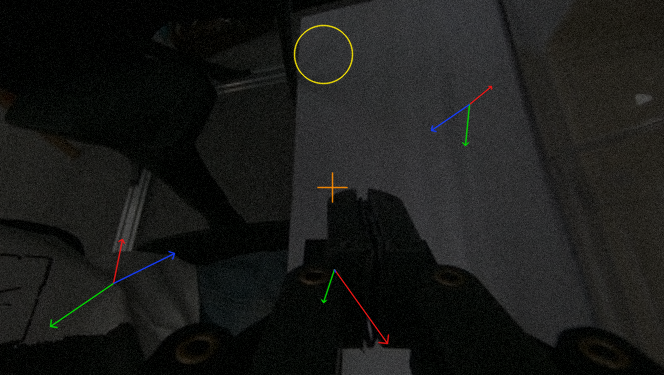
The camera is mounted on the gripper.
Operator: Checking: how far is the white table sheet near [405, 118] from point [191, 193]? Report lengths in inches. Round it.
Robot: 13
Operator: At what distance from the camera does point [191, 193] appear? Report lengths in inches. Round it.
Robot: 19
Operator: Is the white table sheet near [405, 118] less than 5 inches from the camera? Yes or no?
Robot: no
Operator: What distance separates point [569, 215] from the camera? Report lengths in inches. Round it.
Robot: 9
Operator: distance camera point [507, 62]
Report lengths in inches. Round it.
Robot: 11
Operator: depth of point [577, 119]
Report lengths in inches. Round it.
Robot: 10
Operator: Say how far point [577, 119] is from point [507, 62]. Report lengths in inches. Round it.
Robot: 3
